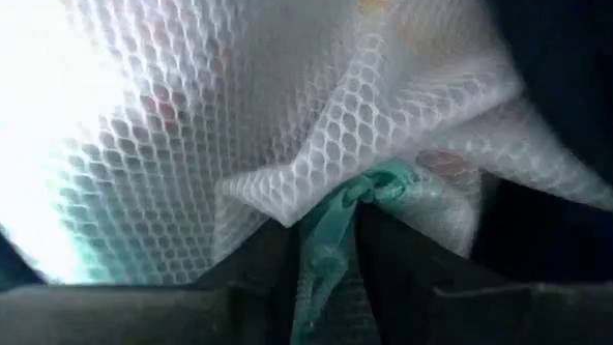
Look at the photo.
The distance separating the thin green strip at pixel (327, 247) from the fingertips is 0.6 in.
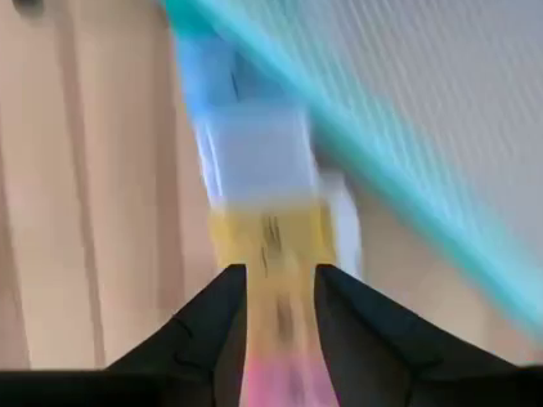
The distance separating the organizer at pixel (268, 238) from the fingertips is 1.8 in.
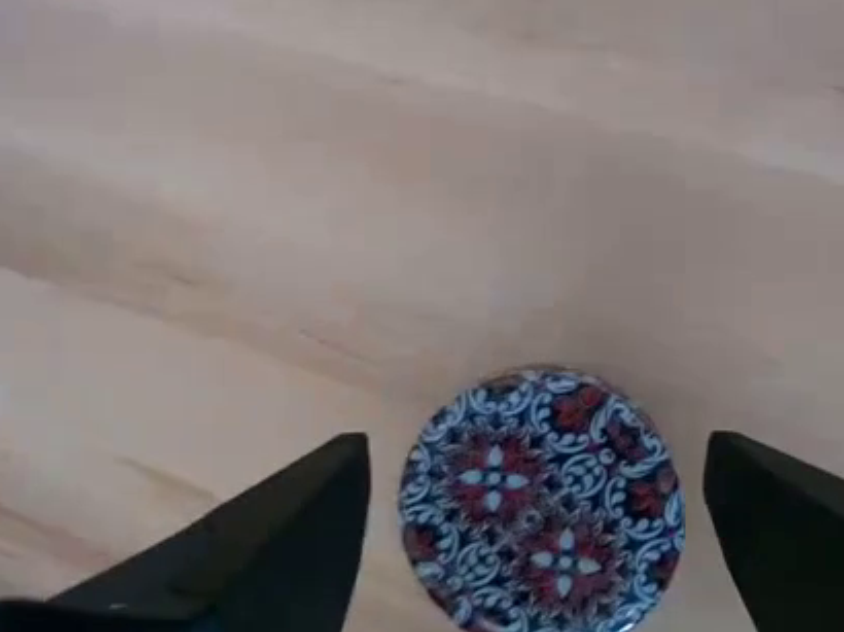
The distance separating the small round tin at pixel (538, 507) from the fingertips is 1.4 in.
